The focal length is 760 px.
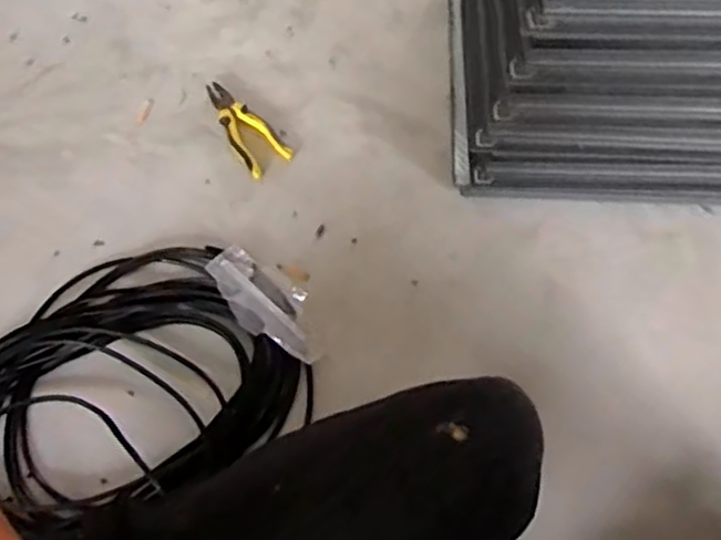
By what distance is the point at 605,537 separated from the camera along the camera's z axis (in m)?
0.967

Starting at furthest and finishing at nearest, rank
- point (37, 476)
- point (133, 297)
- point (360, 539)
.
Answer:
1. point (133, 297)
2. point (37, 476)
3. point (360, 539)

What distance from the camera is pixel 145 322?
1.067 m

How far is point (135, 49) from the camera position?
128.0cm

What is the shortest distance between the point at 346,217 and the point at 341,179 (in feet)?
0.223

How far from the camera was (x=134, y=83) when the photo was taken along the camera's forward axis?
124.5 centimetres

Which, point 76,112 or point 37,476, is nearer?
point 37,476

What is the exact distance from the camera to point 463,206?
1179mm

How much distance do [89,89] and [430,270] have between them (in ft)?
2.075

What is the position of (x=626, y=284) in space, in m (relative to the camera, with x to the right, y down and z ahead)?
(0.367, 0.021, 1.080)

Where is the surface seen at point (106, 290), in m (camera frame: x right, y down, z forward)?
(-0.366, 0.030, 1.084)

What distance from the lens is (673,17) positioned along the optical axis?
855mm

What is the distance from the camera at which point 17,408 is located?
999mm

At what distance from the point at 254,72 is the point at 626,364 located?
74.3 cm

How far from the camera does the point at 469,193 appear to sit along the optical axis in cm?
112.7

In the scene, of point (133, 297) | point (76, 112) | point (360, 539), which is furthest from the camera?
point (76, 112)

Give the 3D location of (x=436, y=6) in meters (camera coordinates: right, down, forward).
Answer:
(0.131, -0.454, 1.322)

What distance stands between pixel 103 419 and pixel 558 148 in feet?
2.348

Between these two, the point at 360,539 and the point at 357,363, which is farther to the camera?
the point at 357,363

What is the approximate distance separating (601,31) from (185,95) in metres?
0.670

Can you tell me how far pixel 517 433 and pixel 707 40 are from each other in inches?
23.16

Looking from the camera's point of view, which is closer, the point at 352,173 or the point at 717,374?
the point at 717,374

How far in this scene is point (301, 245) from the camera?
3.745 feet
